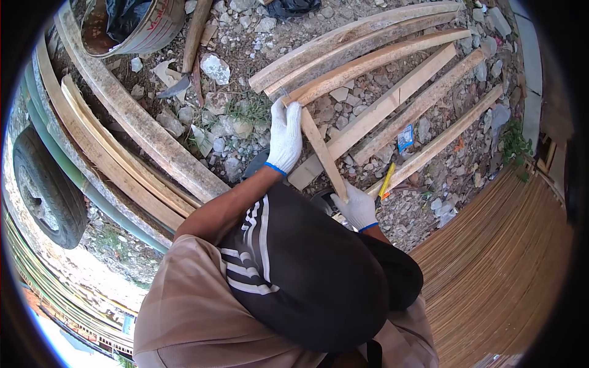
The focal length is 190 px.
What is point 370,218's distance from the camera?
485 mm

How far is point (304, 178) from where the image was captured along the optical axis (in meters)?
0.545

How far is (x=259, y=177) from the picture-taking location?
1.152 feet

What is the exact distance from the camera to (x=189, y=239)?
247mm

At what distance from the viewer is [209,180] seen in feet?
1.434

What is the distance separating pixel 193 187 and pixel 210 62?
308 mm

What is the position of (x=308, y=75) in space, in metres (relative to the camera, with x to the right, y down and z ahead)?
(0.036, -0.230, 0.365)

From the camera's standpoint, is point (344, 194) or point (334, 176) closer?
point (334, 176)

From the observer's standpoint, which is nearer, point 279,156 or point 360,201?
point 279,156

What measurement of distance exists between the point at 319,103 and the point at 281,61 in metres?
0.158

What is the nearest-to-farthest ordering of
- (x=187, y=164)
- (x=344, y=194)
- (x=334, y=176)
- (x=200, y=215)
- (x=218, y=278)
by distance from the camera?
(x=218, y=278) → (x=200, y=215) → (x=187, y=164) → (x=334, y=176) → (x=344, y=194)

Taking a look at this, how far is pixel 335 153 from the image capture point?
51.5cm

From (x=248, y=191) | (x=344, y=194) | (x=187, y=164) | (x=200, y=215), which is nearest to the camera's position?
(x=200, y=215)

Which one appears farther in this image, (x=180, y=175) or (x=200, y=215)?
(x=180, y=175)

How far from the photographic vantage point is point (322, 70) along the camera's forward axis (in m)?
0.366

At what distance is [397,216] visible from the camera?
0.884m

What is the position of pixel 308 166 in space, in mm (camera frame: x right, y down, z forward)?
(46, -41, 538)

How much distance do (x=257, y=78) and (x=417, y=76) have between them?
0.465 m

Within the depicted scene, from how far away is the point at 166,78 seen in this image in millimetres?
315

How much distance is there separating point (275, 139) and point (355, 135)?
0.798 ft

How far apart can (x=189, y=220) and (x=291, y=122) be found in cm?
26.0

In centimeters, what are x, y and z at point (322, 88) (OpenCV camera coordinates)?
(5.9, -18.0, 33.4)

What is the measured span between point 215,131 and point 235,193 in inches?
7.55
